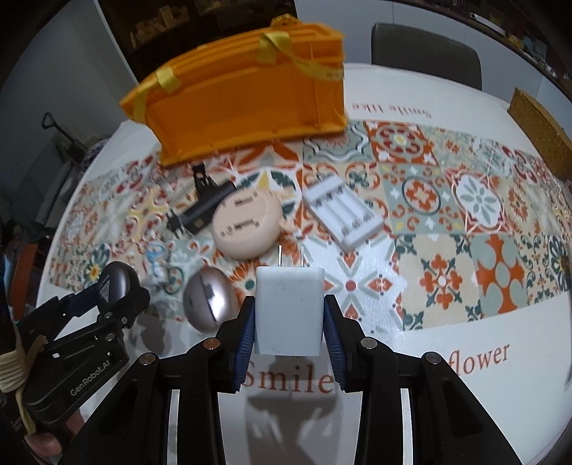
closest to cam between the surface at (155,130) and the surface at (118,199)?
surface at (155,130)
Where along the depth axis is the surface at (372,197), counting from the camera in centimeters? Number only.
22.3
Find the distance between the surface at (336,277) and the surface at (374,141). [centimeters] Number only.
20.0
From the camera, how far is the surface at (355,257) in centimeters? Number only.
19.7
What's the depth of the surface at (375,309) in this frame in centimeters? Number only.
17.5
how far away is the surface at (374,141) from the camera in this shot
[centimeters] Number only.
26.3
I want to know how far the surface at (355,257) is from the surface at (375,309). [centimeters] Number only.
5.1
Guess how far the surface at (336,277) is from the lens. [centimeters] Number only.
19.3
